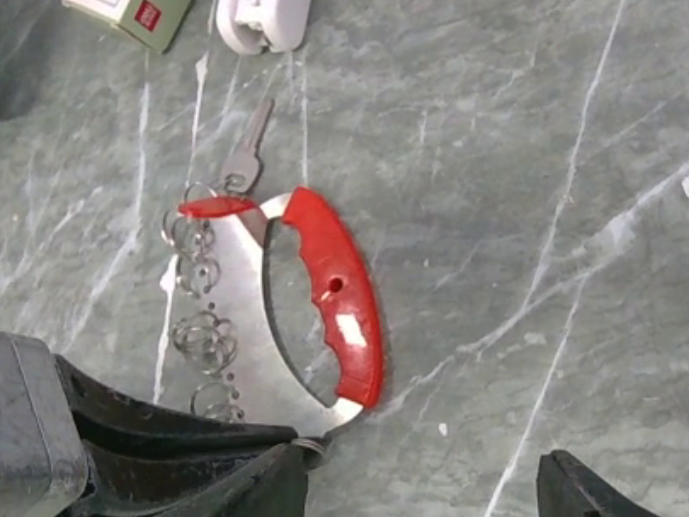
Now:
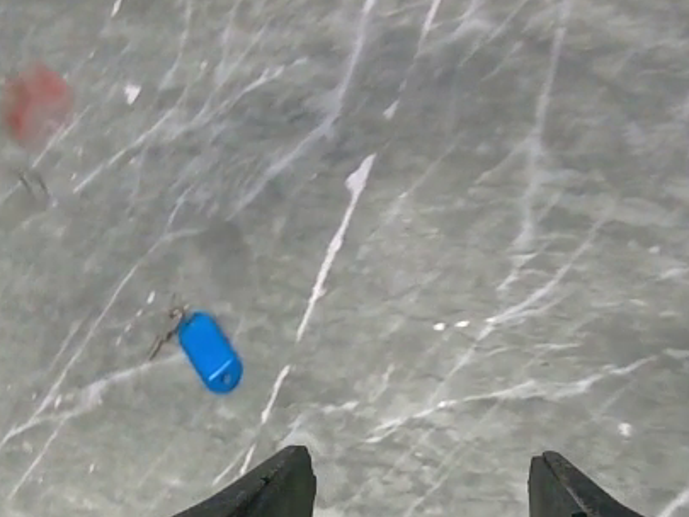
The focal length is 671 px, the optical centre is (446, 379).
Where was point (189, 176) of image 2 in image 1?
[25, 320]
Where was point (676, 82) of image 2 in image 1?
[407, 116]
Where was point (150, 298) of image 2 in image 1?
hidden
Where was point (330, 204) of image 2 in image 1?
[151, 309]
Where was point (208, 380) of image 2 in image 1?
hidden
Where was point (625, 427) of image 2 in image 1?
[442, 427]
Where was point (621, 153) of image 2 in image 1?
[379, 190]
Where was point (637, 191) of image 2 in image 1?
[399, 218]
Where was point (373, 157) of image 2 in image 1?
[177, 256]
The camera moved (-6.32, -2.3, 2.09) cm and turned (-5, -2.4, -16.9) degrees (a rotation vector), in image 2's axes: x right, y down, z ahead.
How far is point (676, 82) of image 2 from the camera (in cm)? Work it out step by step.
Match in image 1: (407, 116)
Lens distortion: small
With the camera's turn undone = (407, 116) rotated by (5, 2.4, 16.9) degrees = (524, 51)
Parallax in x = 524 - 676 = -152 px
Pixels from centre = 524 - 446 = 78 px
Depth = (focal length * move right - pixels from centre * move ahead) / parallax = (671 * (-6.32) - 78 * 2.09) / (-152) = (-4240.72 - 163.02) / (-152) = -4403.74 / (-152) = 29.0 cm
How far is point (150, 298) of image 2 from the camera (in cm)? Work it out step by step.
Match in image 1: hidden, so can't triangulate
Estimated depth: about 36.7 cm
